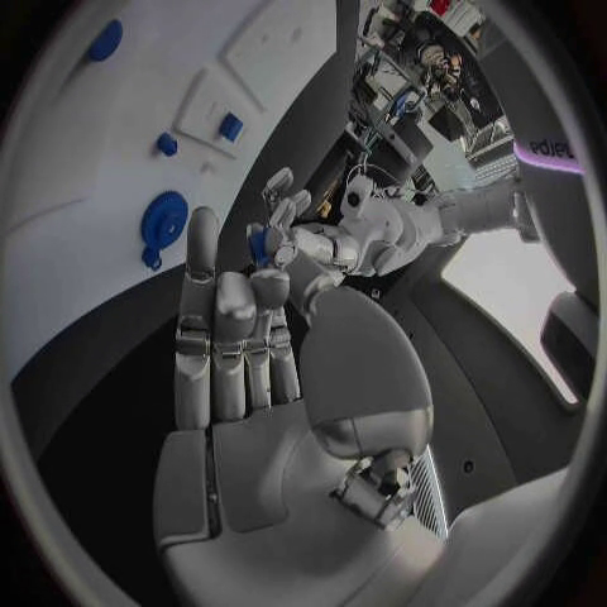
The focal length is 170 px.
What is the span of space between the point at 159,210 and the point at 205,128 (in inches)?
3.23

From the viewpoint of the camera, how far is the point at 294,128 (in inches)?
10.65

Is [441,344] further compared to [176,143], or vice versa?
[441,344]

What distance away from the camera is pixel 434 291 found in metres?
1.851

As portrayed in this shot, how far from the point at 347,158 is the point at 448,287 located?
1731 mm

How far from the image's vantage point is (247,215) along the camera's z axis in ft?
1.258

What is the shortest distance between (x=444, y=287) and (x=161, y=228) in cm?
255.1

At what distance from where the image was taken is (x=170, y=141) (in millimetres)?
96

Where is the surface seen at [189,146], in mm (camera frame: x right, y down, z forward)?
(-113, -129, 125)

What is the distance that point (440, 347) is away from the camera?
151.5 cm

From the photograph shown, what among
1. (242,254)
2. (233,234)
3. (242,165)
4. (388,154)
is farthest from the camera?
(388,154)

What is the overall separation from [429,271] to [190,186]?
9.316ft

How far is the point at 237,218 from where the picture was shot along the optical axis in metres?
0.345

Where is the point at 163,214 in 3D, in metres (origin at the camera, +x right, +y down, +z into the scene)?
(-0.145, -0.077, 0.140)

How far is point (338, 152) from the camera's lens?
111.8 cm

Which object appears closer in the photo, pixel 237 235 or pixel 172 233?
pixel 172 233

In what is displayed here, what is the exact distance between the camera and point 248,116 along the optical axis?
0.160 metres

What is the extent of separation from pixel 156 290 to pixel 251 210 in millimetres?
257

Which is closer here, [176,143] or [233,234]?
[176,143]

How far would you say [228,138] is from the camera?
5.52 inches

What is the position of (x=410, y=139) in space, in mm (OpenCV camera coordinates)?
(741, -869, 788)

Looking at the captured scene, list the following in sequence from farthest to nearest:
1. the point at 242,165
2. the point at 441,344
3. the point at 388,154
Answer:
1. the point at 441,344
2. the point at 388,154
3. the point at 242,165

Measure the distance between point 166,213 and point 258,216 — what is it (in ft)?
1.104
